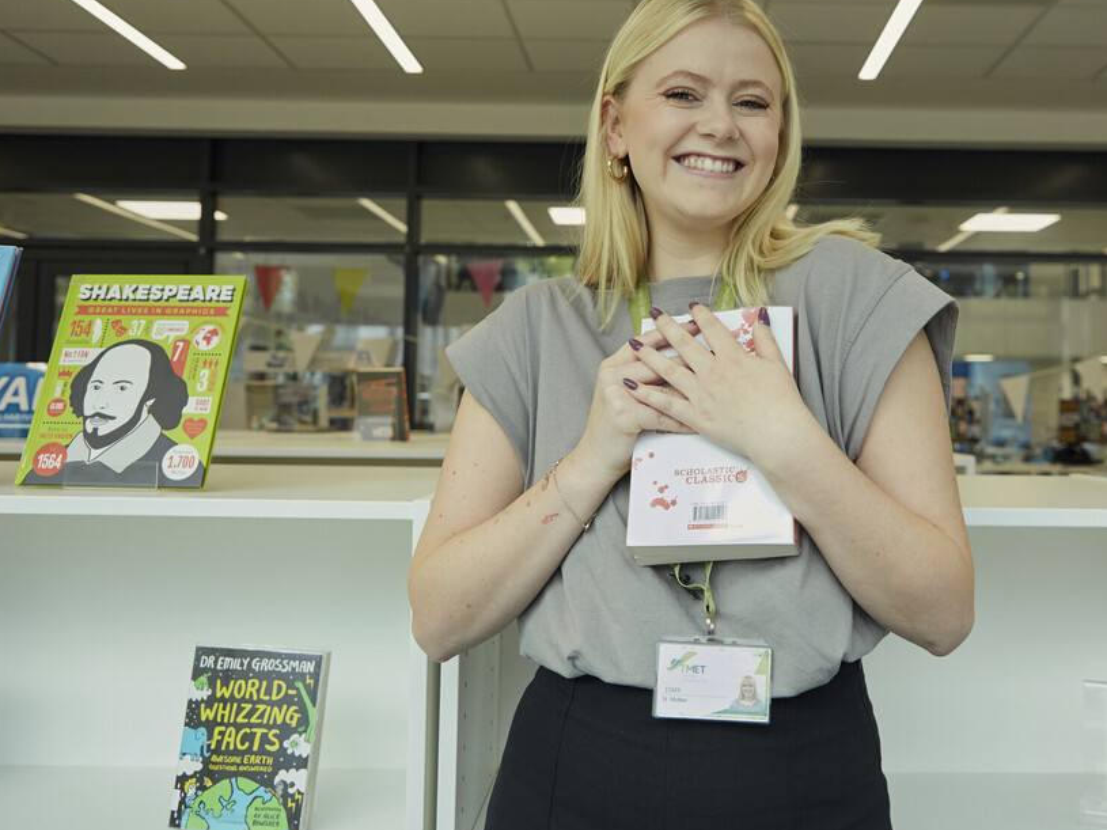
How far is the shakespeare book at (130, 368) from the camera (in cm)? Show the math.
Edges: (16, 483), (246, 280)
Physical size ≈ 38.6 cm
Size in pixels = sqrt((246 - 16)^2 + (483 - 280)^2) = 307 px
Focal length ≈ 1000 px
Distance from the camera = focal length * physical size / size in pixels = 1000 * 38.6 / 307 = 125.7 cm
